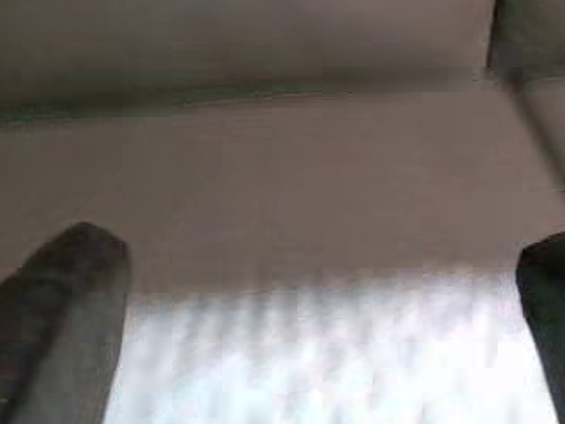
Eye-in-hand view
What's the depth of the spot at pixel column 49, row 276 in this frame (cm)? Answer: 7.8 centimeters
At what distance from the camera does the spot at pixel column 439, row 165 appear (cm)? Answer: 50.0 centimeters
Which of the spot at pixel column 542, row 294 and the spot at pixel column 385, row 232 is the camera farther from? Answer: the spot at pixel column 385, row 232
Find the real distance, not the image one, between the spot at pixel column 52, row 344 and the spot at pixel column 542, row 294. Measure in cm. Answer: 7.0 centimeters
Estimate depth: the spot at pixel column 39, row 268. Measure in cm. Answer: 8.0 centimeters
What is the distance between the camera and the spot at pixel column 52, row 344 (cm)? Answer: 6.7 centimeters
